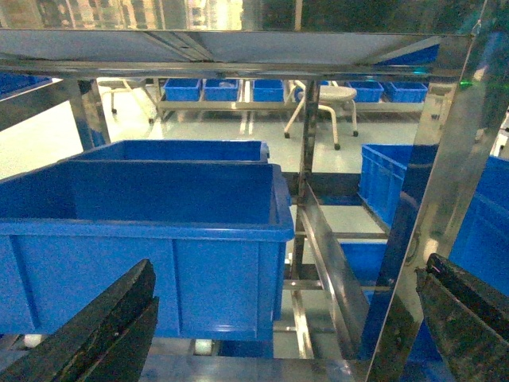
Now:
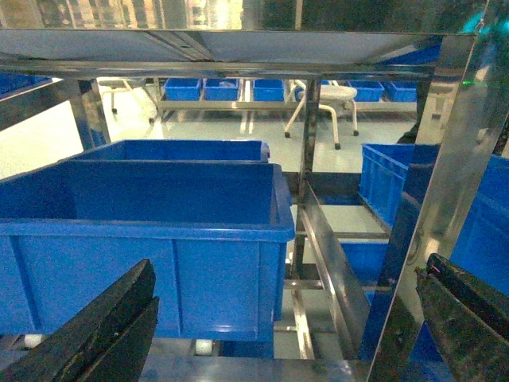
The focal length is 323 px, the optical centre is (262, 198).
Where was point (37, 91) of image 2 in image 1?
[37, 92]
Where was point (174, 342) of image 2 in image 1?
[174, 342]
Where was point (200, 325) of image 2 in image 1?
[199, 325]
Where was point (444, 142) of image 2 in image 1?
[443, 142]
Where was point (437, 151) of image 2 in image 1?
[435, 151]
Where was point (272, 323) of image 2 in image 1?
[271, 323]
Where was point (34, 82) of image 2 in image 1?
[34, 82]
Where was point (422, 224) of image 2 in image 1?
[421, 224]
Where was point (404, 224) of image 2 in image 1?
[403, 224]
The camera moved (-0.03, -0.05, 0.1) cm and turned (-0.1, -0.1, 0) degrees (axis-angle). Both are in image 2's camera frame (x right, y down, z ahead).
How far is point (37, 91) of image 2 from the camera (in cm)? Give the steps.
Match in image 1: (37, 92)
Lens distortion: small
With the camera's turn undone = (37, 92) rotated by (0.1, 0.1, 0) degrees = (38, 92)
Disparity in x = 38 - 37 = 1 px, too small to triangulate
Depth by eye ~ 81.8 cm
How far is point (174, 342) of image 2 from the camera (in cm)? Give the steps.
Match in image 1: (174, 342)
Lens distortion: small
With the camera's turn undone = (174, 342) rotated by (0.1, 0.1, 0) degrees = (175, 341)
Disparity in x = 175 - 174 = 1 px, too small to triangulate
Depth by eye ~ 43.1 cm
